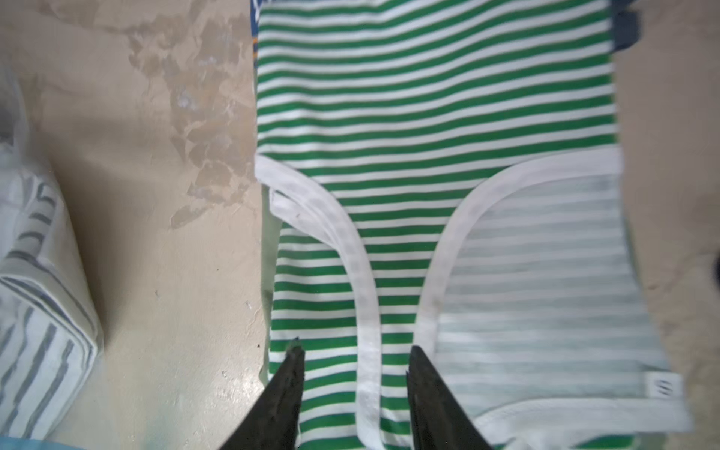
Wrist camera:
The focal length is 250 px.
offset from gripper axis to the green-and-white striped garment near 413,96 (millimetres):
right by 34 / up by 83
